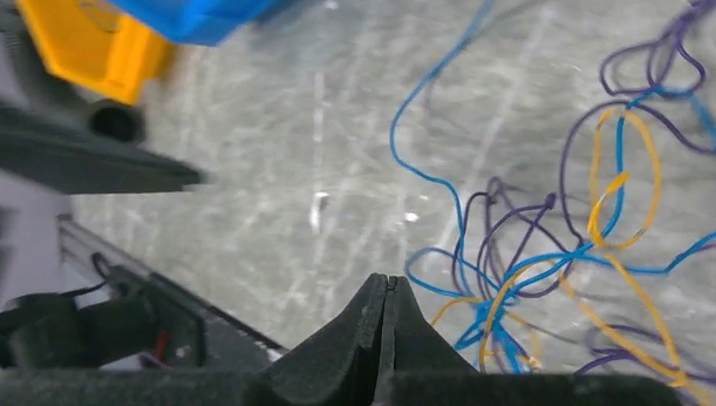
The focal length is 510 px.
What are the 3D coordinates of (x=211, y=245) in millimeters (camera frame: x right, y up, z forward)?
(-131, -39, 474)

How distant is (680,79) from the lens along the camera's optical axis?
19.1 cm

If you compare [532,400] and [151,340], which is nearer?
[532,400]

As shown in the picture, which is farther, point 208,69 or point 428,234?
point 208,69

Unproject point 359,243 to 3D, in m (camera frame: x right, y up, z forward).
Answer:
(0.001, -0.027, 0.336)

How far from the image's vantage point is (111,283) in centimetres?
62.5

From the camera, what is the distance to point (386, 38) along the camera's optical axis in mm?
297

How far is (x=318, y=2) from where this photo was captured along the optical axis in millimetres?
334

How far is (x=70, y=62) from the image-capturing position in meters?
0.471

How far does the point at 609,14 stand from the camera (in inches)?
8.18

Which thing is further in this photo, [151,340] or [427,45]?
[151,340]

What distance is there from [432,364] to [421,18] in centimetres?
23.7

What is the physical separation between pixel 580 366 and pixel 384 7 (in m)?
0.221

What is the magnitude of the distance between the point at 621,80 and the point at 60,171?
0.213m

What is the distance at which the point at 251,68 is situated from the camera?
0.393 metres

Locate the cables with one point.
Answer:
(605, 232)

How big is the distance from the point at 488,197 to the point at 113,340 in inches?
16.58

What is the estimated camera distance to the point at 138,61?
0.452 m
